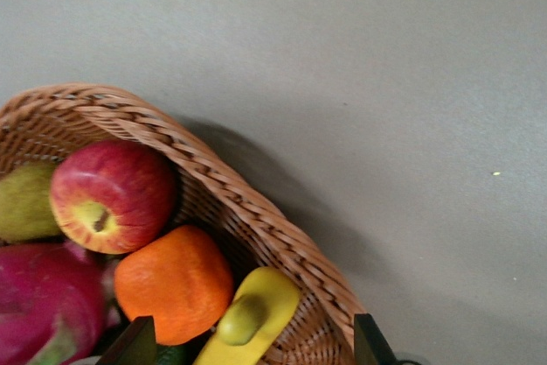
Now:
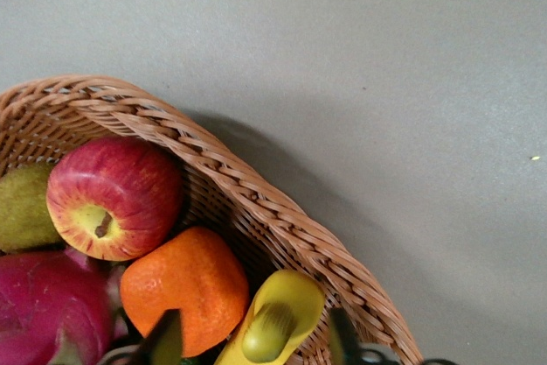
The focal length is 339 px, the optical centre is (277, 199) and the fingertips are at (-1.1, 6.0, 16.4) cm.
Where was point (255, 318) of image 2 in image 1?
[232, 307]
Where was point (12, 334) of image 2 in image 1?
[14, 317]
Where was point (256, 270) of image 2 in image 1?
[242, 268]
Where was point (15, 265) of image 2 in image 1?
[18, 255]
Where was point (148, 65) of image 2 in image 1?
[148, 74]
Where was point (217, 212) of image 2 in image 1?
[207, 212]
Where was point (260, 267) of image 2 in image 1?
[246, 265]
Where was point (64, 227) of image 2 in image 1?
[65, 221]
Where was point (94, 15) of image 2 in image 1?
[101, 26]
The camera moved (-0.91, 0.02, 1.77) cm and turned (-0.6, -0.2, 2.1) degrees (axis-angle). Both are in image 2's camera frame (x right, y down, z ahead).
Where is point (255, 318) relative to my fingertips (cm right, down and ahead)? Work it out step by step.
In image 1: (232, 307)
Lens distortion: small
With the camera's turn undone = (232, 307) rotated by (0.6, 0.2, -2.1) degrees = (237, 305)
Parallax in x = 237 - 255 = -18 px
Pixels from centre = 237 - 277 = -40 px
Depth = (focal length × move right - pixels from centre × move ahead) / parallax = (339 × (-0.91) - (-40) × 1.77) / (-18) = (-308.49 - (-70.8)) / (-18) = -237.69 / (-18) = 13.2 cm
Right of the camera = (x - centre x) × depth / focal length = (255 - 277) × 13.2 / 339 = -0.9 cm
Down from the camera = (y - centre y) × depth / focal length = (318 - 199) × 13.2 / 339 = 4.6 cm
Offset = (right, down, depth) - fingertips = (-0.9, 4.6, 13.2) - (-1.1, 6.0, 16.4) = (0.2, -1.4, -3.2) cm
Between the fingers? maybe
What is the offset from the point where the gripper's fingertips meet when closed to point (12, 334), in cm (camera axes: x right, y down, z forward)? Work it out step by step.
In image 1: (14, 317)
Lens distortion: small
With the camera's turn undone = (14, 317) rotated by (0.6, 0.2, -2.1) degrees = (21, 322)
Parallax in y = 322 - 334 = -12 px
Pixels from centre = 322 - 199 = 123 px
Depth = (focal length × move down - pixels from centre × move ahead) / parallax = (339 × 0.02 - 123 × 1.77) / (-12) = (6.78 - 217.71) / (-12) = -210.93 / (-12) = 17.6 cm
Right of the camera ≈ -13.9 cm
Down from the camera ≈ 7.1 cm
Offset = (right, down, depth) - fingertips = (-13.9, 7.1, 17.6) - (-1.1, 6.0, 16.4) = (-12.8, 1.1, 1.2) cm
Between the fingers? no
